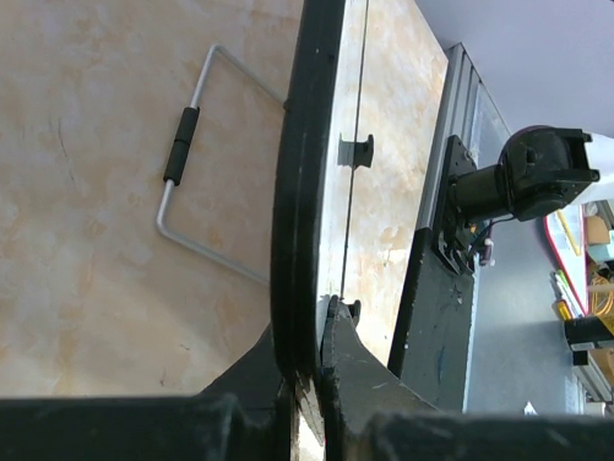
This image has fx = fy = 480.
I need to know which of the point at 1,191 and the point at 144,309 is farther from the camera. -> The point at 144,309
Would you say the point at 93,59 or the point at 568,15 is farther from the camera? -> The point at 568,15
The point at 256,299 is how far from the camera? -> 31.8 centimetres
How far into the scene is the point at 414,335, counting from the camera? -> 45.7 centimetres
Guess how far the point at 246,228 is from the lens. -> 32.6 centimetres
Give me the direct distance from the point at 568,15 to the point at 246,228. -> 63.6 centimetres
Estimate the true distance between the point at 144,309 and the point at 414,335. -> 28.5 centimetres
